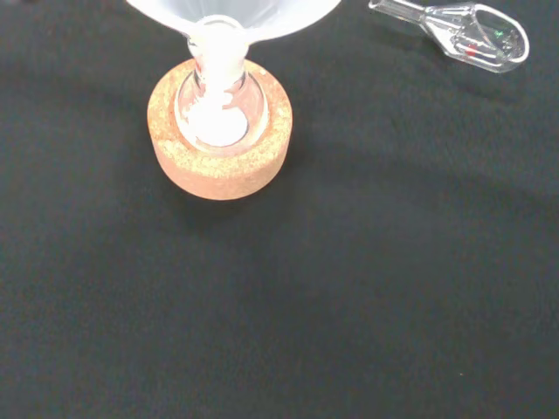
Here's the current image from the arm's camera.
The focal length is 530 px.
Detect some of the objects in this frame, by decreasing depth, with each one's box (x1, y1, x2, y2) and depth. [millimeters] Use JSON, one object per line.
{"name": "clear glass scoop", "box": [369, 0, 529, 73], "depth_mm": 352}
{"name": "cork ring stand", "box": [148, 59, 293, 201], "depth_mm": 278}

